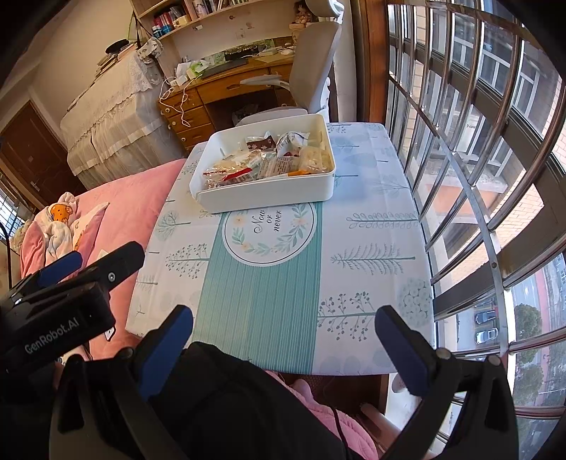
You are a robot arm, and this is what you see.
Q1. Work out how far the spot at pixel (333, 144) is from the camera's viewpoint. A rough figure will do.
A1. 0.55 m

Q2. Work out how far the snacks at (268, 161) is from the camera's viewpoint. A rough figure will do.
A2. 0.48 m

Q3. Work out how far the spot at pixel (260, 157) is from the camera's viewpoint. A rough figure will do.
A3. 0.52 m

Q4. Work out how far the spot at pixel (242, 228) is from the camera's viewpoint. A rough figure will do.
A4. 0.47 m

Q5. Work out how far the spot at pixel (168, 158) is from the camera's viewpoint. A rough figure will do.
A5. 1.51 m

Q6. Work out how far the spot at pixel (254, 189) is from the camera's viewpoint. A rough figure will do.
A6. 0.42 m

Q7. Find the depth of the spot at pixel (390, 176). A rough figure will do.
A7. 0.46 m

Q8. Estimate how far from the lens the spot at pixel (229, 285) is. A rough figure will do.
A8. 0.40 m

